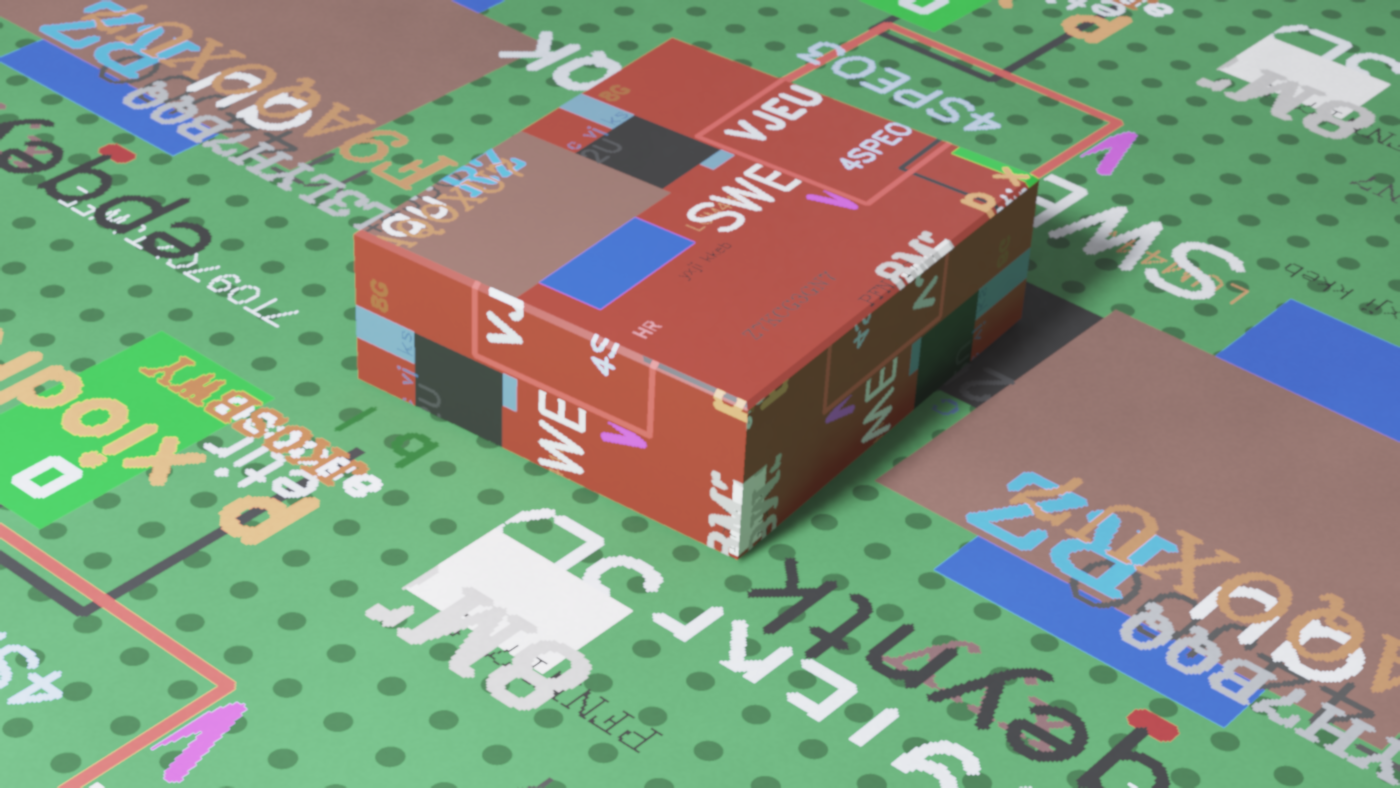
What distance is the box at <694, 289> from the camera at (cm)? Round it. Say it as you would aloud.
Forty-two centimetres.
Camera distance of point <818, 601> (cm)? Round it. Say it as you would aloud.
Forty-one centimetres.
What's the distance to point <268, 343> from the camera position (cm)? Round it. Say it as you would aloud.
Forty-five centimetres.
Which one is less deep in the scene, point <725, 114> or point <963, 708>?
Point <963, 708>.
